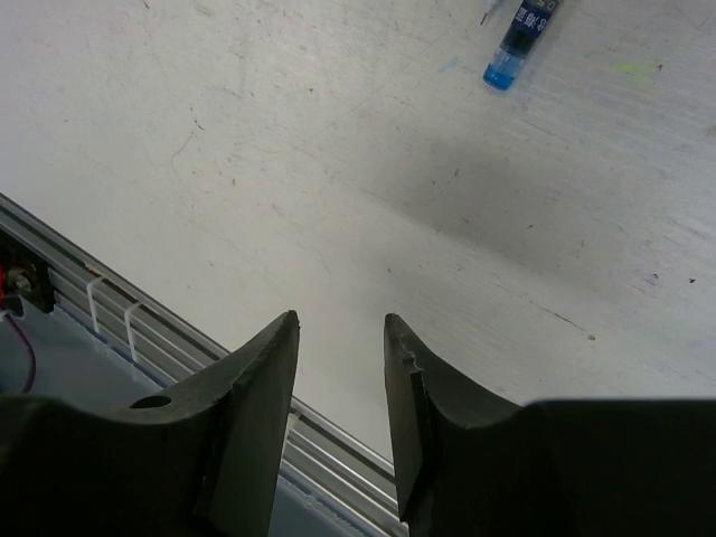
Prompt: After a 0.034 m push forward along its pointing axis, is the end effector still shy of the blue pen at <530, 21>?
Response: Yes.

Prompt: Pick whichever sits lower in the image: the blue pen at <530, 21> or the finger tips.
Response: The finger tips are lower in the image.

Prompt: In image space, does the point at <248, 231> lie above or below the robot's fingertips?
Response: The point at <248, 231> appears above the robot's fingertips in the photo.

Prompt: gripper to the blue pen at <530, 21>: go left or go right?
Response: Looks like right.

